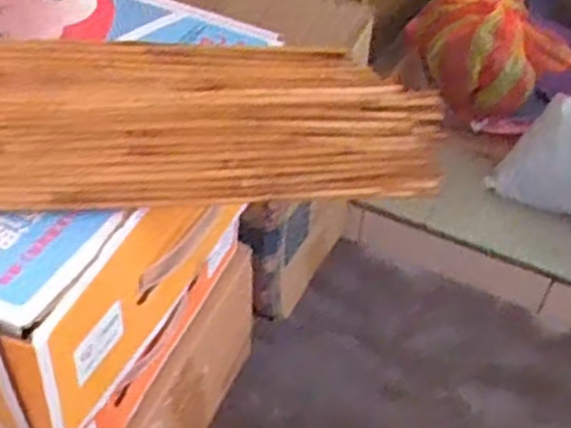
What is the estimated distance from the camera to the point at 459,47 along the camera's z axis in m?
0.930

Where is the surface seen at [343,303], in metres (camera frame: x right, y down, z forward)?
(0.095, 0.145, 1.212)

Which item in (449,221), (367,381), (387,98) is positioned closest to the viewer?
(387,98)

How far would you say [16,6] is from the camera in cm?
53.6

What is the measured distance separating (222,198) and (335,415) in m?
1.048

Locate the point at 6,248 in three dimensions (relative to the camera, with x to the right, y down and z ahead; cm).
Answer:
(-13.4, 1.7, 36.8)

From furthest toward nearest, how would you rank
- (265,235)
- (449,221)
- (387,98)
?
(449,221) > (265,235) > (387,98)

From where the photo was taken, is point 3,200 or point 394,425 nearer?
point 3,200

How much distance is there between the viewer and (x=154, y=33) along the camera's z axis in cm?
52.0

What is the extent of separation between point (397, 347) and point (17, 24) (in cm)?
85.5

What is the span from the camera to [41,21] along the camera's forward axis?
1.714 ft

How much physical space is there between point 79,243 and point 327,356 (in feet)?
3.182

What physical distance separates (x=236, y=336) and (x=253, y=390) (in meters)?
0.729

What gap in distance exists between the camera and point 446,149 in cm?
94.3

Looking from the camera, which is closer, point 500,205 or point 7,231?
point 7,231

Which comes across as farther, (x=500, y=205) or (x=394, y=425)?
(x=394, y=425)

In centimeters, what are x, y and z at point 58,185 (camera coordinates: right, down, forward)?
(-11.4, -1.4, 38.6)

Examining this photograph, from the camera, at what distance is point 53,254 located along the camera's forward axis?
36.7 cm

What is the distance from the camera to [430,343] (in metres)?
1.169

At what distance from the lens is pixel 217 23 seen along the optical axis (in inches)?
21.28

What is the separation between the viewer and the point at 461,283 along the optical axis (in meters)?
1.040

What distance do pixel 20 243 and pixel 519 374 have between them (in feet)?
2.962

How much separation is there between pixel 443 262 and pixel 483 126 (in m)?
0.195
